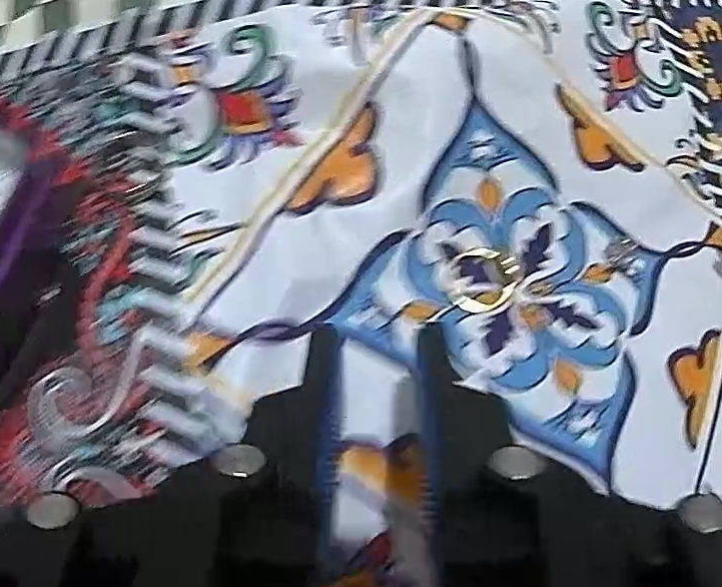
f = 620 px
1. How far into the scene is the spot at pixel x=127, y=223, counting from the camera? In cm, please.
16.2 centimetres from the camera.
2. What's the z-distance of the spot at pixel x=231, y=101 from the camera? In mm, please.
Estimated at 173 millimetres.
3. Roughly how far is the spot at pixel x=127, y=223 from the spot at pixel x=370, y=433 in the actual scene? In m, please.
That's roughly 0.086 metres.
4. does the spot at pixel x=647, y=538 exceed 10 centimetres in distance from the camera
No.
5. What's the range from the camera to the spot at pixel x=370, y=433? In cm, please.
The spot at pixel x=370, y=433 sits about 14.6 centimetres away.
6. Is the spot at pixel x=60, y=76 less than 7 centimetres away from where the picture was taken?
No.
